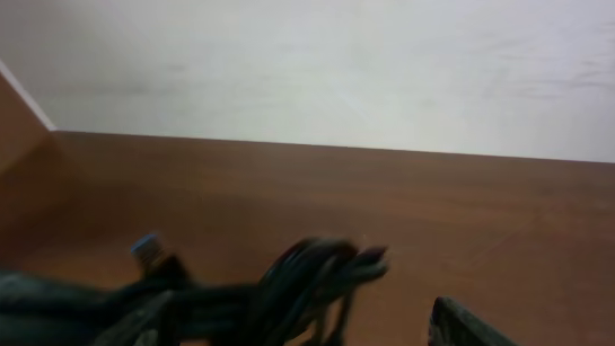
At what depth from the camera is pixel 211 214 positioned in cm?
63.3

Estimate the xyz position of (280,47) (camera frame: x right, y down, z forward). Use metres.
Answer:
(-0.044, -0.202, 0.597)

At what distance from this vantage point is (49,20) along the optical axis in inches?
28.48

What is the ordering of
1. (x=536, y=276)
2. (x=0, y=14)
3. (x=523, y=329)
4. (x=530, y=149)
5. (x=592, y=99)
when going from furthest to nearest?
(x=0, y=14)
(x=530, y=149)
(x=592, y=99)
(x=536, y=276)
(x=523, y=329)

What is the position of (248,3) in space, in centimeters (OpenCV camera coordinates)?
(-8.9, -25.7, 56.2)

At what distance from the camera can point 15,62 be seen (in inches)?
33.52

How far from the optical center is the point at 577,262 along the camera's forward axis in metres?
0.44

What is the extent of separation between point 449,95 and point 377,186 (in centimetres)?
17.9

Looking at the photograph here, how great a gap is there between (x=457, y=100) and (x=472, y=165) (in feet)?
0.37

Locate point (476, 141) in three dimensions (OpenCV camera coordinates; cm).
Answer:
(27.6, -5.1, 59.7)

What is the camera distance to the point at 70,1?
2.212 feet

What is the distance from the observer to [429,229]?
0.52m

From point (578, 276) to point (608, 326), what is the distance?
6.1 centimetres

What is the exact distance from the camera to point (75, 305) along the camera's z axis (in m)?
0.10

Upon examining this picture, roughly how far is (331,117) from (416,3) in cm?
23.8

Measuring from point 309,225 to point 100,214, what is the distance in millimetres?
414

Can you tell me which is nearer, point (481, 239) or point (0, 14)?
point (481, 239)

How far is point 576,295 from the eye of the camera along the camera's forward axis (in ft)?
1.36

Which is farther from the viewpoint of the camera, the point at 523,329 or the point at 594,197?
the point at 594,197

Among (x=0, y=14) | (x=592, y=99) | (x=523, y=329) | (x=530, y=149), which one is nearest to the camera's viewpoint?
(x=523, y=329)

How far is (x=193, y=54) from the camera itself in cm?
66.4

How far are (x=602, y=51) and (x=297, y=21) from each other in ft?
1.32

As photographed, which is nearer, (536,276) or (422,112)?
(536,276)
